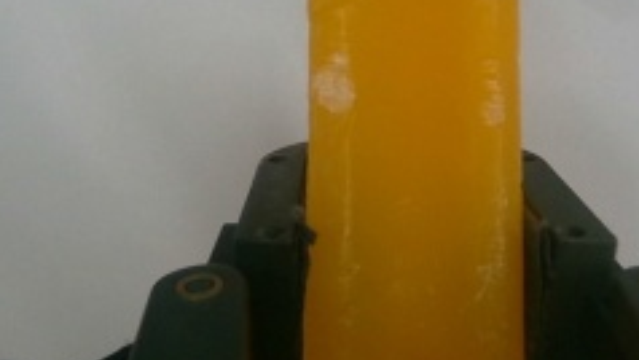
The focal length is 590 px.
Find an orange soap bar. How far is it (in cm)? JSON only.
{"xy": [414, 178], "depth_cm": 8.2}
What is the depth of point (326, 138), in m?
0.08
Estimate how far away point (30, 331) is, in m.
0.18
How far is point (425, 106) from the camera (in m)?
0.08
